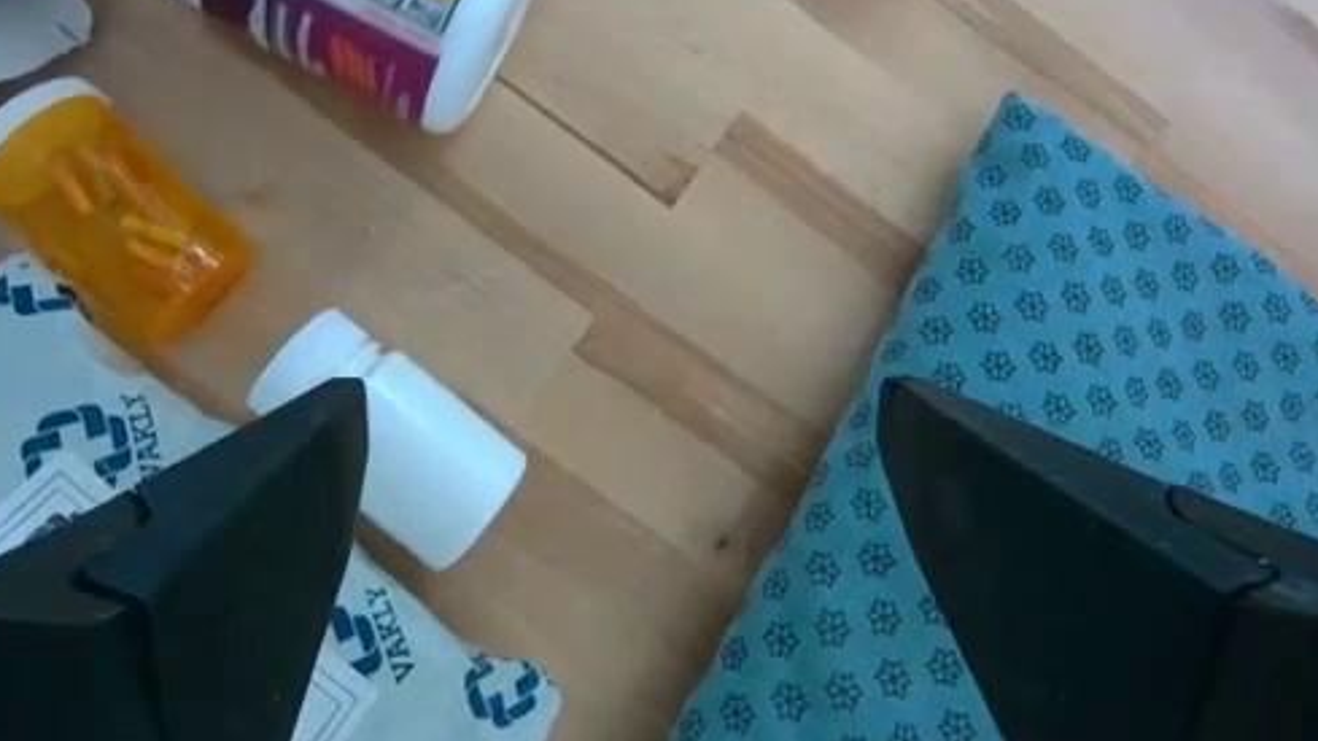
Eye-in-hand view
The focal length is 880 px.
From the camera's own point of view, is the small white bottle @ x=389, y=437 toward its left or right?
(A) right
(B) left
B
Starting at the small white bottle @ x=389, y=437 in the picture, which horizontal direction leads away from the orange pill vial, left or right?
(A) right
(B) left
A
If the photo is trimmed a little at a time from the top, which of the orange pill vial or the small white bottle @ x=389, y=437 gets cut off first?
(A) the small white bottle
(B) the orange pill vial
B
